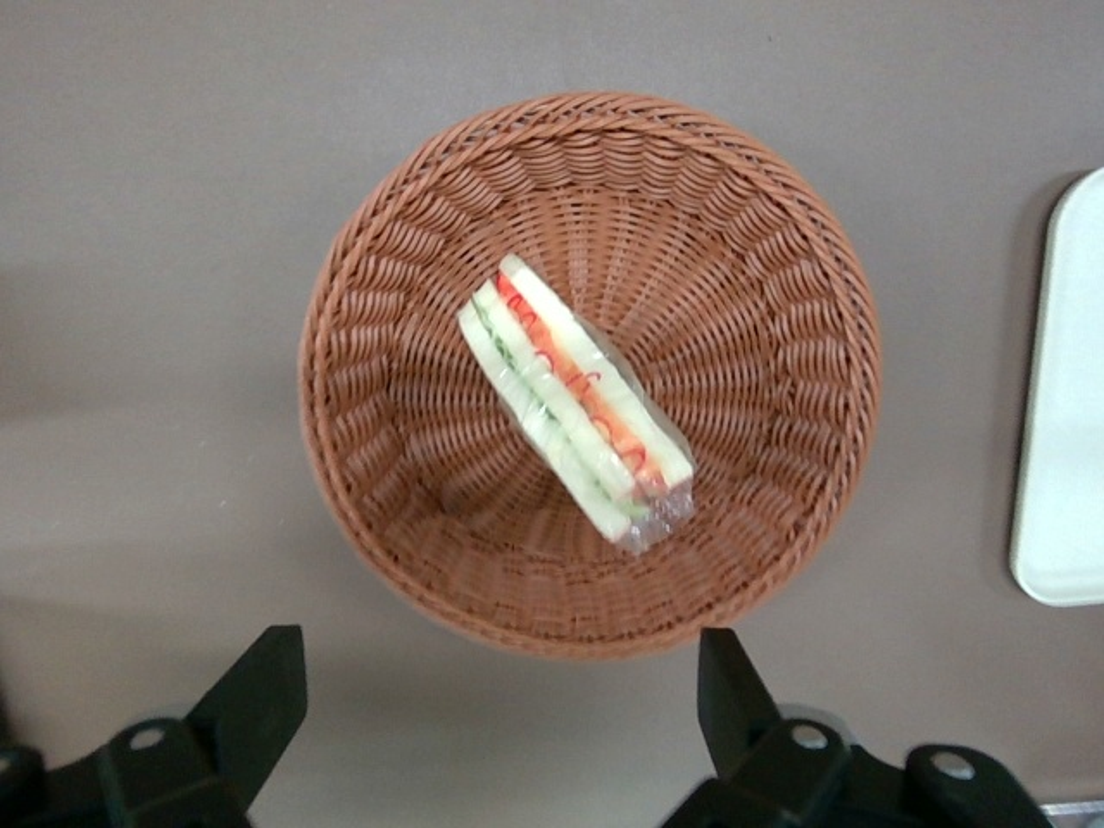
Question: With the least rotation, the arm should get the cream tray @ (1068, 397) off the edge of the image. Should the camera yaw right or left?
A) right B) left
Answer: B)

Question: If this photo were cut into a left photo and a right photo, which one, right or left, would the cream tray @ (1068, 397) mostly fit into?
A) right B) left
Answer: A)

